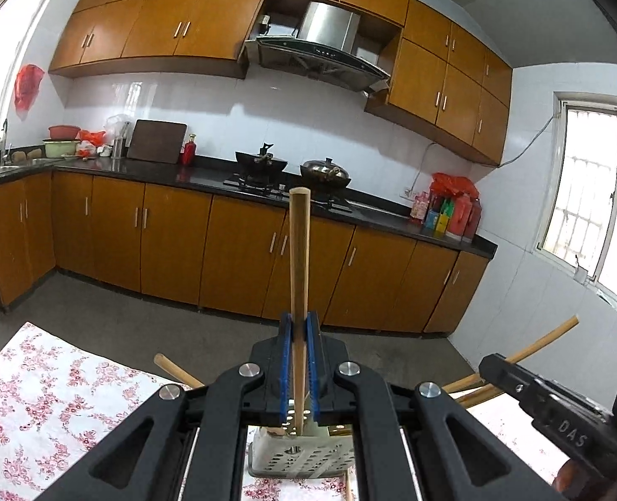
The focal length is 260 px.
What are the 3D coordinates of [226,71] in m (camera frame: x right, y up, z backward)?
(-0.520, 1.159, -1.320)

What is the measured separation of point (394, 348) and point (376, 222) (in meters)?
0.870

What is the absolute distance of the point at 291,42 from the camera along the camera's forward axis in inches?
41.36

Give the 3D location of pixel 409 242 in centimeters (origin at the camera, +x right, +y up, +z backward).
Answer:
(58.9, 5.0, -143.9)

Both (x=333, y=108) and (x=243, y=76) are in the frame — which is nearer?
(x=243, y=76)

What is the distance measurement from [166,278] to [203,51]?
1.323m

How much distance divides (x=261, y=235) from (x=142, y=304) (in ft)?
2.786

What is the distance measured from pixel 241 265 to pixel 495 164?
6.649ft

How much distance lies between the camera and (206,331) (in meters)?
1.297

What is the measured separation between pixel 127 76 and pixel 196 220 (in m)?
1.423

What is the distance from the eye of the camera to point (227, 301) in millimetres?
1412

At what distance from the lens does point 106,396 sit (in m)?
0.236

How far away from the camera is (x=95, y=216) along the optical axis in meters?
1.082

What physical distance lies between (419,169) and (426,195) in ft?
0.697

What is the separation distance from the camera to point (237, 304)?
1.429 metres

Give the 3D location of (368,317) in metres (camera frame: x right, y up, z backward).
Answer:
(0.386, -0.429, -1.597)

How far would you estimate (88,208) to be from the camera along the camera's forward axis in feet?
3.472

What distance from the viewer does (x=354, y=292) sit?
1.505 meters

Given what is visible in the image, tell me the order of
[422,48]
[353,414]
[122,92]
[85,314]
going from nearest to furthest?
[353,414]
[85,314]
[422,48]
[122,92]

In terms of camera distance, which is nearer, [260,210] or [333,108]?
[260,210]

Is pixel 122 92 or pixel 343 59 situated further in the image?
pixel 122 92

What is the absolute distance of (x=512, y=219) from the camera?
1.449 m

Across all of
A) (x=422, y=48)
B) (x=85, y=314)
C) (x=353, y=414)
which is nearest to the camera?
(x=353, y=414)
